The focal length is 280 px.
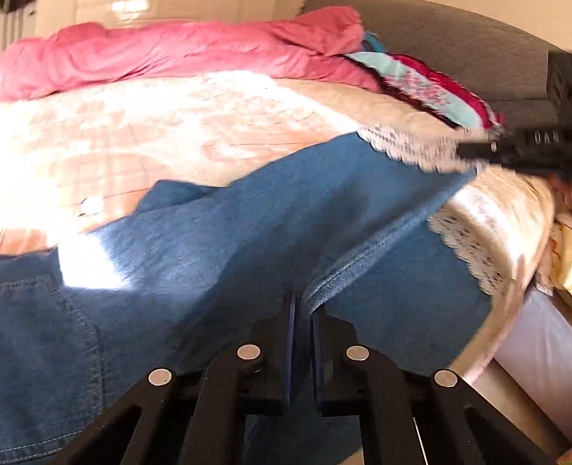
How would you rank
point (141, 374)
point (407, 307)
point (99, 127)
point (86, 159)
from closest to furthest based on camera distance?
point (141, 374)
point (407, 307)
point (86, 159)
point (99, 127)

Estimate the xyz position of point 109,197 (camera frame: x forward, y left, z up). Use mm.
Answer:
(226, 165, 32)

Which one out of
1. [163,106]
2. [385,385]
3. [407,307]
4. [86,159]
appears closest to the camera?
[385,385]

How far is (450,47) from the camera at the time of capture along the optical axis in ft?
3.31

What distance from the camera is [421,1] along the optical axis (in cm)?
109.2

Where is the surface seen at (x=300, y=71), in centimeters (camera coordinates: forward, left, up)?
(86.6, -4.3, 55.6)

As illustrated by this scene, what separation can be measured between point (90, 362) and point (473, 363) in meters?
0.27

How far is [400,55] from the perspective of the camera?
0.97 m

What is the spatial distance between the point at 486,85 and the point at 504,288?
1.22 m

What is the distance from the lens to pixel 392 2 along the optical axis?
121.0 centimetres

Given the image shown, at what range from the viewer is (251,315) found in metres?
0.14

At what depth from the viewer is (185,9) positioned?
1.91 m

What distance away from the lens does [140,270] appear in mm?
139

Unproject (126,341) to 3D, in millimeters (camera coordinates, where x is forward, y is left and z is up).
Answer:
(119, 81, -55)

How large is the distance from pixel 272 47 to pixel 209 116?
0.63 m

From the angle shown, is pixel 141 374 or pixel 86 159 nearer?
pixel 141 374

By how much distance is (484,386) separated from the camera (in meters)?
0.58

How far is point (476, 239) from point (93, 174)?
16.31 inches

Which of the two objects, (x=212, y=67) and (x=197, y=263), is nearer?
(x=197, y=263)

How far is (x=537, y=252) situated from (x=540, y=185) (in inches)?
12.72

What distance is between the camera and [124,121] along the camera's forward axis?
1.182ft

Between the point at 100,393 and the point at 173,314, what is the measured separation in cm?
5.9

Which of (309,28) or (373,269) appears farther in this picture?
(309,28)
